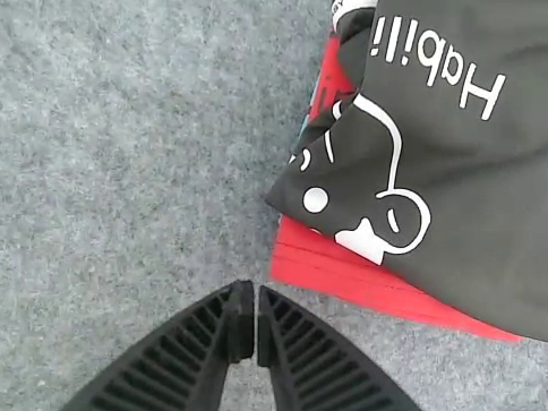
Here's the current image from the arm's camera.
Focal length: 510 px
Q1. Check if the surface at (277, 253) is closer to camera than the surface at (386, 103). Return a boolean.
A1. False

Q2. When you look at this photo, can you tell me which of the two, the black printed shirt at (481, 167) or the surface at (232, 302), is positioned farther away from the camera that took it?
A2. The black printed shirt at (481, 167).

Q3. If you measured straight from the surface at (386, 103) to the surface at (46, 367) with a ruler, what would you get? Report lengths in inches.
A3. 7.5 inches.

